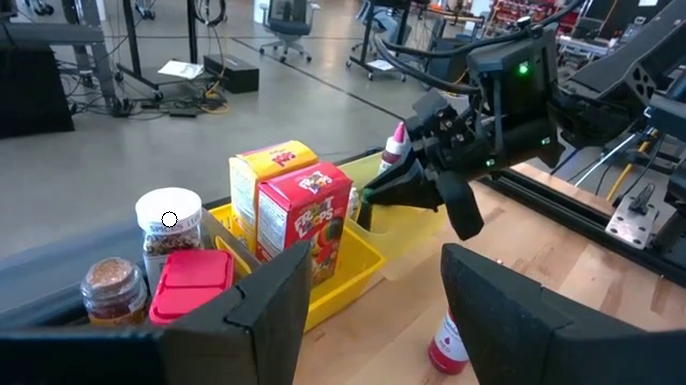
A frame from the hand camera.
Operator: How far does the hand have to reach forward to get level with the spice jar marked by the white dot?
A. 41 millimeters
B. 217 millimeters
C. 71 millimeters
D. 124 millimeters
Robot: D
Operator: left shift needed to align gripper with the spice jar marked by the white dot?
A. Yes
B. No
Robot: A
